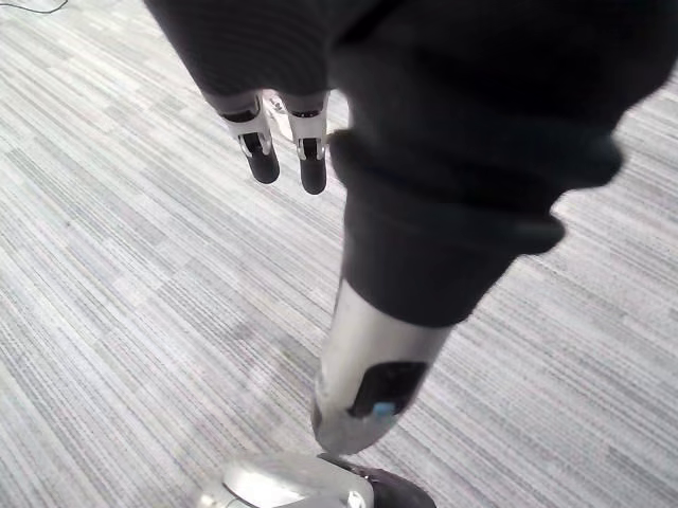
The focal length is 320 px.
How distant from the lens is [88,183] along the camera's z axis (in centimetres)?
71.4

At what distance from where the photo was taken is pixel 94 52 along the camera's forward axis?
0.939 meters

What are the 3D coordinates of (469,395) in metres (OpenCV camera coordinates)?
(0.188, 0.204, 0.495)

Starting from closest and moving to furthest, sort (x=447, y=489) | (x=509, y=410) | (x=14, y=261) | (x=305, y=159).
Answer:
(x=305, y=159)
(x=447, y=489)
(x=509, y=410)
(x=14, y=261)

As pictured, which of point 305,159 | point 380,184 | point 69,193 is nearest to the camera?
point 380,184

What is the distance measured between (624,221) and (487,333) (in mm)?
406

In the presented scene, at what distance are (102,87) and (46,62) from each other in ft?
0.871

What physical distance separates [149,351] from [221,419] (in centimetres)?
17.5

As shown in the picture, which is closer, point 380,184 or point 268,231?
point 380,184

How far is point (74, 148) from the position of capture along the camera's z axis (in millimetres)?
765

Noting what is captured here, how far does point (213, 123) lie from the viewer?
796mm

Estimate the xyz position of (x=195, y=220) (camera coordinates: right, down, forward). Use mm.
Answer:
(-317, -88, 664)

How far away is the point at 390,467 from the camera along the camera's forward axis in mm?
449

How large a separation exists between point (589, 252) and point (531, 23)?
2.398ft

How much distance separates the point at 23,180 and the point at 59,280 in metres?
0.321

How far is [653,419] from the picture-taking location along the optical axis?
0.472 metres

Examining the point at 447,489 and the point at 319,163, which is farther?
the point at 447,489

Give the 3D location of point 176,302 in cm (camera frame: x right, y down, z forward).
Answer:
(-31.0, 7.0, 57.7)

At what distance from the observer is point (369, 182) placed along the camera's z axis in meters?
0.048

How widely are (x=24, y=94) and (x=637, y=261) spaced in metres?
1.542

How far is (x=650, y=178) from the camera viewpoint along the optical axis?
0.716 metres

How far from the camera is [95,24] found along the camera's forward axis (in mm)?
1006

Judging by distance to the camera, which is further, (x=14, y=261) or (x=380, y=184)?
(x=14, y=261)
